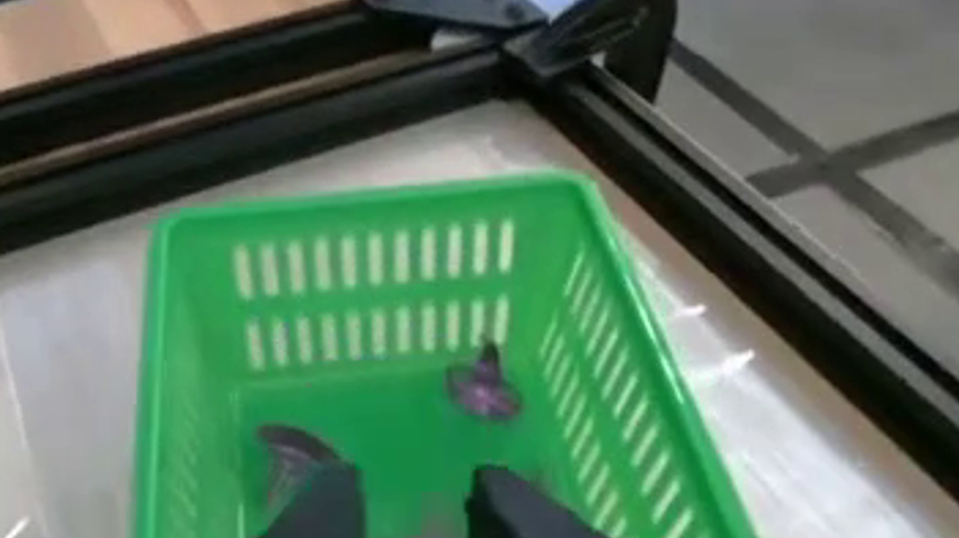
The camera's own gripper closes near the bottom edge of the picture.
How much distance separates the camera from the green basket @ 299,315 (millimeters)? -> 241
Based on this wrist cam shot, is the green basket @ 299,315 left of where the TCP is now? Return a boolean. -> true
